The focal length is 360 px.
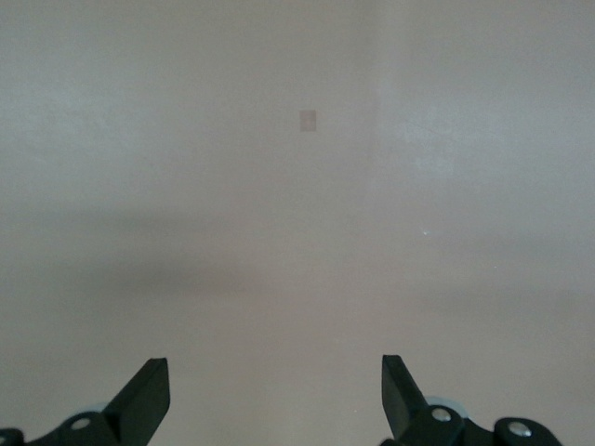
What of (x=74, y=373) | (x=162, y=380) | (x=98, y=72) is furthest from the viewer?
(x=74, y=373)

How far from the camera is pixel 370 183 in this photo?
53.8 centimetres

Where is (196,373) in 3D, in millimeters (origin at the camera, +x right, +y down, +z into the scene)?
(-169, 238, 584)

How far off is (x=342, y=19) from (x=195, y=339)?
0.525 metres

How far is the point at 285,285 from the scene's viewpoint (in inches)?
22.13

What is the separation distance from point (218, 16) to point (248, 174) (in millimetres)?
218

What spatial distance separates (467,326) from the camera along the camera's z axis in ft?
1.918

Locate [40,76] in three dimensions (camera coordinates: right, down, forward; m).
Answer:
(-0.361, -0.209, 0.497)

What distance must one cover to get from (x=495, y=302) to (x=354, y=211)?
0.278 metres

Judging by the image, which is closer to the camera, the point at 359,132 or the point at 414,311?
the point at 359,132

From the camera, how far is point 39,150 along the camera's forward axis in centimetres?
51.4

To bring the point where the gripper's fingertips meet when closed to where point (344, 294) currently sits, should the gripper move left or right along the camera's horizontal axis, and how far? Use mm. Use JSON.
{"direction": "right", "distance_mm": 80}

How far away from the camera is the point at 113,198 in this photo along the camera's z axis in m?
0.530

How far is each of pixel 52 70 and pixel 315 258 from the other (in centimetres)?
45.8

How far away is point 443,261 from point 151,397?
51.5 cm

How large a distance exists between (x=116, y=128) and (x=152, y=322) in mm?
299

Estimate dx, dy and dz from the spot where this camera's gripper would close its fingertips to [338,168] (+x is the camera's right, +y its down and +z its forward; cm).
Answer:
(6.7, -14.8, 36.8)

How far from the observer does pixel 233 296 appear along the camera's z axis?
1.846 ft

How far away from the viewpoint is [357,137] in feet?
1.724

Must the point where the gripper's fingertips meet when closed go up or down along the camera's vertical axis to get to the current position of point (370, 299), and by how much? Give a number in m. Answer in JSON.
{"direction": "down", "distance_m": 0.053}

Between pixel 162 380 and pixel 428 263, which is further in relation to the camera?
pixel 428 263

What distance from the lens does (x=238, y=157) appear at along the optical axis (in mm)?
525

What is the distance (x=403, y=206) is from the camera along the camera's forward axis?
0.546 m

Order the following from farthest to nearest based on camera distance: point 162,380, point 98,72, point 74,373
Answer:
point 74,373, point 98,72, point 162,380

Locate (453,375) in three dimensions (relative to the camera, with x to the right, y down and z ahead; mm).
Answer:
(256, 250, 599)

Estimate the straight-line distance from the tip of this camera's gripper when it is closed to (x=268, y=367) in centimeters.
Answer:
45.6
